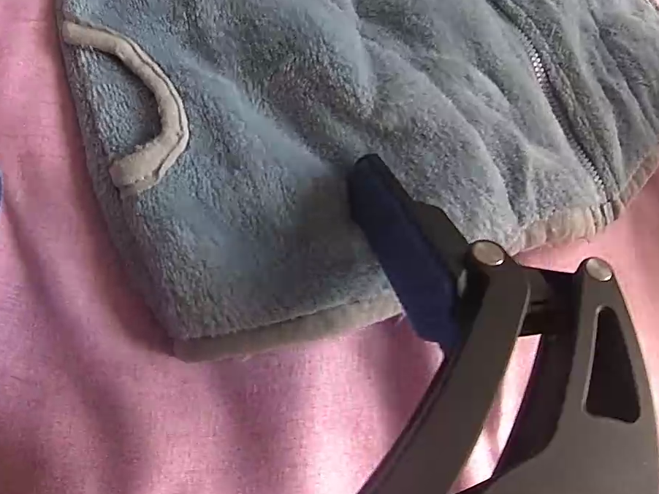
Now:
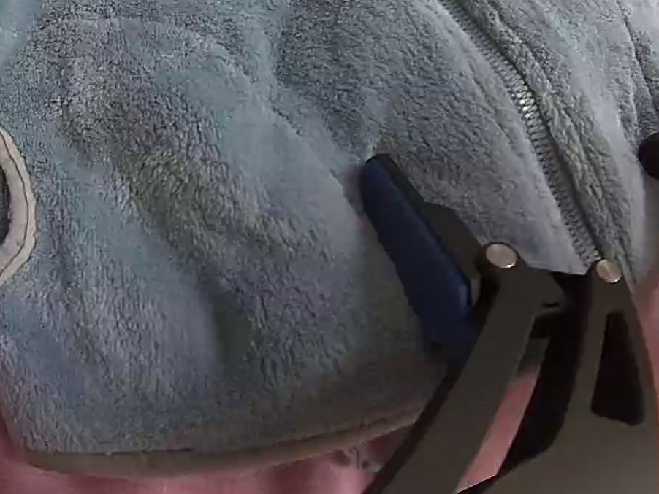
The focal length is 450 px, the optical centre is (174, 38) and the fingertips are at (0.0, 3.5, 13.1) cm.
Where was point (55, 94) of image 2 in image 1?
[179, 10]
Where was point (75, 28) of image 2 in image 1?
out of view
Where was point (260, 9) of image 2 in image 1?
out of view
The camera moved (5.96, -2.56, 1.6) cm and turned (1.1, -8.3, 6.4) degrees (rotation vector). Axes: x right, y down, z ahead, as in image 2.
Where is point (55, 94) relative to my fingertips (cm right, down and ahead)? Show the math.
Match in image 1: (179, 10)
Lens distortion: small
Without the rotation = (179, 10) rotated by (-1.1, 8.3, -6.4) degrees = (242, 14)
Shift in x = 242 - 55 = 187 px
Pixels from centre = 242 - 174 = 68 px
Depth = (focal length * move right - pixels from centre * move ahead) / shift = (450 * 5.96 - 68 * 1.6) / 187 = (2682 - 108.8) / 187 = 2573.2 / 187 = 13.8 cm
Right of the camera: about -3.8 cm
Down from the camera: about 1.8 cm
From the fingertips = (right, down, depth) - fingertips = (-3.8, 1.8, 13.8) - (0.0, 3.5, 13.1) = (-3.8, -1.7, 0.7) cm
Between the fingers? maybe
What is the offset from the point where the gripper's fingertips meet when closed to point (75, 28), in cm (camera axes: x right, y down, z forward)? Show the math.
Match in image 1: out of view, so can't triangulate
Estimated depth: about 15.2 cm
Right of the camera = (x - centre x) * depth / focal length = (75 - 174) * 15.2 / 450 = -3.3 cm
Down from the camera = (y - centre y) * depth / focal length = (28 - 38) * 15.2 / 450 = -0.3 cm
From the fingertips = (right, down, depth) - fingertips = (-3.3, -0.3, 15.2) - (0.0, 3.5, 13.1) = (-3.3, -3.8, 2.1) cm
Between the fingers? no
